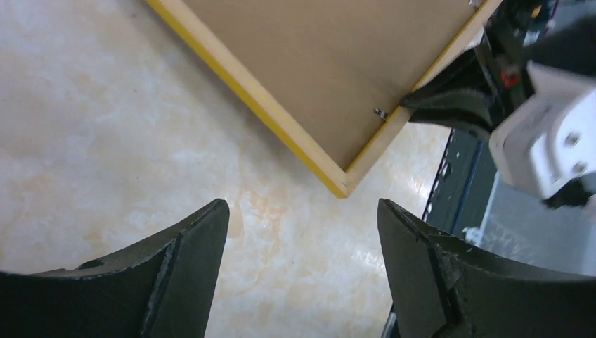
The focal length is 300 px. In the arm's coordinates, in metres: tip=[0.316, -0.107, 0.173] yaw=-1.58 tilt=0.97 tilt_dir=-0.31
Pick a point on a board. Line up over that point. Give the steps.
Board: at (319, 60)
Where the gripper would land: (235, 194)
Offset right in the image ≈ 0.074 m
Offset up in the image ≈ 0.133 m
Image right, in the arm's axes = (cos(yaw), sin(yaw)) = (cos(-1.58), sin(-1.58)) = (-0.009, -1.000)
Image up, in the arm's axes = (-sin(yaw), cos(yaw)) = (1.000, -0.009)
Move = offset right × image right + offset up × image up = 0.074 × (-0.009, -1.000) + 0.133 × (1.000, -0.009) = (0.132, -0.075) m
Goal = tip + move = (0.316, -0.107) + (0.132, -0.075) = (0.448, -0.182) m
Distance to move = √(0.132² + (-0.075)²) = 0.152 m
Lined up to begin with (within 0.02 m)? 0.152 ≥ 0.02, so no
